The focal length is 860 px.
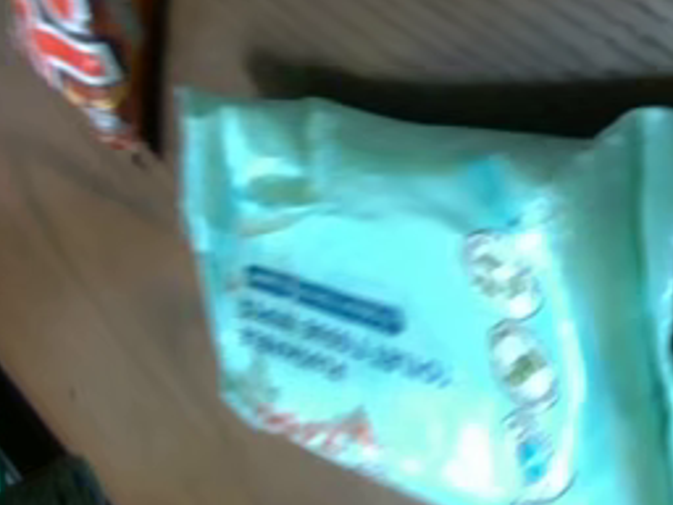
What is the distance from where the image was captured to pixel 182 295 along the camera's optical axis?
0.892 feet

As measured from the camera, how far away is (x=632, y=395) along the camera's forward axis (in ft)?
0.371

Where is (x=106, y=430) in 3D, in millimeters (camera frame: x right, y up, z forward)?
(-91, -72, 378)

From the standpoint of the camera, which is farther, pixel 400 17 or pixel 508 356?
pixel 400 17

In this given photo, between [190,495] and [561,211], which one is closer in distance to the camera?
[561,211]

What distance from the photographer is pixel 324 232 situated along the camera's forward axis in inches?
5.97

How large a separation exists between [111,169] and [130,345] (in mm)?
73

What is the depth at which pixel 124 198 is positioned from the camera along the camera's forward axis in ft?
0.912

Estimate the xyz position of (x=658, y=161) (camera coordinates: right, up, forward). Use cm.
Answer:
(4.0, 1.1, 10.0)

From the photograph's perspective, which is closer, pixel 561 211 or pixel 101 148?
pixel 561 211

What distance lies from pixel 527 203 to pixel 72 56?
14.8cm

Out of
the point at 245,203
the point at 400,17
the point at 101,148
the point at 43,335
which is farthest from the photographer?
the point at 43,335

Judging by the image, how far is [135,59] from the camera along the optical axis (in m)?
0.221

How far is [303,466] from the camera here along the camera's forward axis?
0.256 meters

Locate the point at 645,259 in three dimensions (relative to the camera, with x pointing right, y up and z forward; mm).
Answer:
(40, -1, 105)

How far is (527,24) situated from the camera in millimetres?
134

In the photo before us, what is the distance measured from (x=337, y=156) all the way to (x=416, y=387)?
0.136 ft

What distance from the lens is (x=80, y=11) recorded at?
0.678ft

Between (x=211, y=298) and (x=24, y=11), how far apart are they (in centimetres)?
9.5

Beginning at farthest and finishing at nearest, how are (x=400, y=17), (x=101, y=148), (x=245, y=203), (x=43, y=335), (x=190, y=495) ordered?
1. (x=43, y=335)
2. (x=190, y=495)
3. (x=101, y=148)
4. (x=245, y=203)
5. (x=400, y=17)

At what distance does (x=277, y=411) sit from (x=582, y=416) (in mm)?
77

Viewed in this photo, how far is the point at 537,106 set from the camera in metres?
0.139

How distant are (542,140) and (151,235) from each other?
177 millimetres
